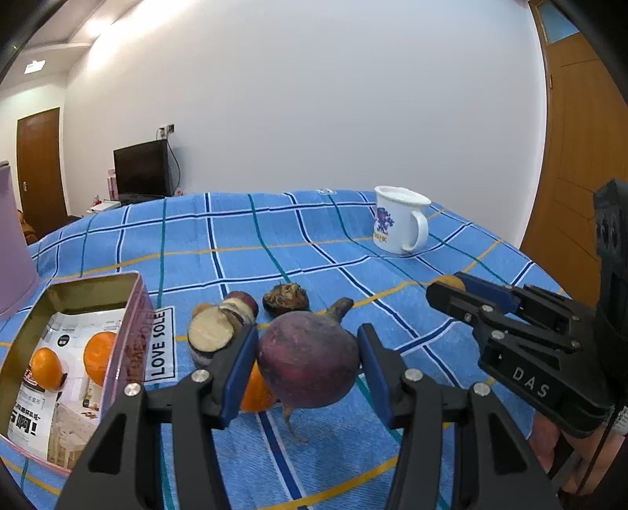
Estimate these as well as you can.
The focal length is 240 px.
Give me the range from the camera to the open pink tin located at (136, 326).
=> 16.2 cm
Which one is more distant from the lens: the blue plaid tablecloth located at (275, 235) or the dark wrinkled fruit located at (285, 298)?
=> the blue plaid tablecloth
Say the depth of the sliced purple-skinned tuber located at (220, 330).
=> 16.5 cm
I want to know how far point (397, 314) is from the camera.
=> 24.2 cm
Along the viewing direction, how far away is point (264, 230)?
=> 38.7 cm
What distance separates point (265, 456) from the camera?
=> 11.5 cm
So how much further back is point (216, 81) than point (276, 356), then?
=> 103.5 cm
